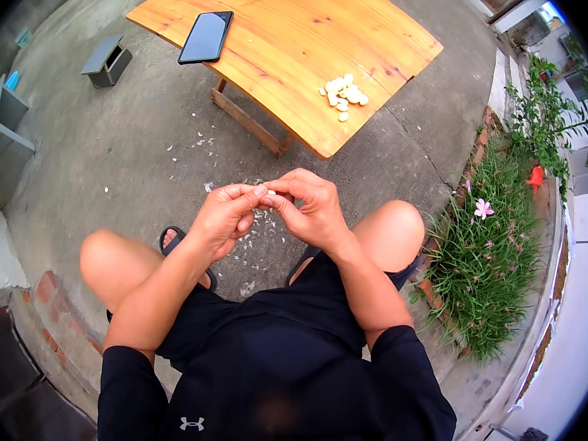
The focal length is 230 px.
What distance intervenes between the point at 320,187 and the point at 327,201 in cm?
2.1

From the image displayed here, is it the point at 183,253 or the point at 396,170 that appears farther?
the point at 396,170

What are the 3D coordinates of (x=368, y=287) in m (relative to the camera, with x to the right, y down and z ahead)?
(0.118, 0.105, 0.335)

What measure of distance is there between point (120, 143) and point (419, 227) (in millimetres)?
1073

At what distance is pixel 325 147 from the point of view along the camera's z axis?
1.048ft

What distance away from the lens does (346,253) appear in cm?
32.8

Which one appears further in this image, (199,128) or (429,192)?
(429,192)

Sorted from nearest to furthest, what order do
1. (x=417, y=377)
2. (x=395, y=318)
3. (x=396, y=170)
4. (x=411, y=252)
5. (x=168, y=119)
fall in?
1. (x=417, y=377)
2. (x=395, y=318)
3. (x=411, y=252)
4. (x=168, y=119)
5. (x=396, y=170)

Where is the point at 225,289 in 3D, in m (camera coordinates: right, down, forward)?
(-0.247, 0.246, 0.760)

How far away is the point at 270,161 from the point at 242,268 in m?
0.409

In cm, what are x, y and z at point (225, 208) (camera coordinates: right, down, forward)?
(-9.3, -1.7, 29.8)

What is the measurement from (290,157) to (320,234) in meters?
0.597

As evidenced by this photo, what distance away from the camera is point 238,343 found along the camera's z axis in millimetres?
318

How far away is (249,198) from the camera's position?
0.321m

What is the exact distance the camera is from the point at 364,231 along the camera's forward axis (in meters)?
0.433

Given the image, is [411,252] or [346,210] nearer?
[411,252]

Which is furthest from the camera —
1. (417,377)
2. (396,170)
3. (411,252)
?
(396,170)

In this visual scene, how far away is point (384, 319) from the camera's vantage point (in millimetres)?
340

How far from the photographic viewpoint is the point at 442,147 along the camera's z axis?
101.1 cm

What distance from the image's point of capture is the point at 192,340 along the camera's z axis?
0.373 metres

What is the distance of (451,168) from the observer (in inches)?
39.56

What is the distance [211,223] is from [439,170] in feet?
3.745

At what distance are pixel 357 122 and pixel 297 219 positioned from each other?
0.188 metres
